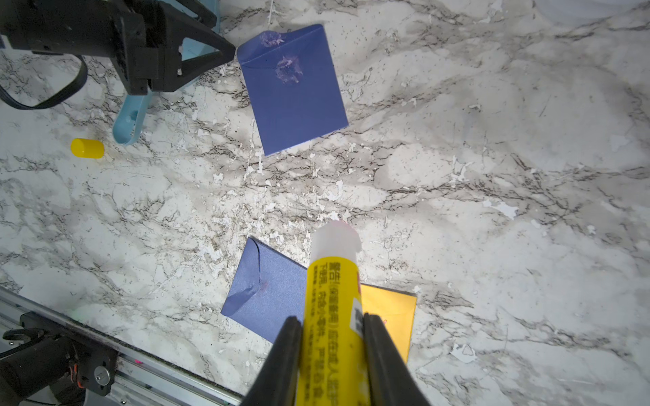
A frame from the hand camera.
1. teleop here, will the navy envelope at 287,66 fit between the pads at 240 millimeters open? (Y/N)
Y.
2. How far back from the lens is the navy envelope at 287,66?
I'd estimate 274 millimeters.
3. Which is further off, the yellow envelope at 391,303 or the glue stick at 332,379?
The yellow envelope lies farther out.
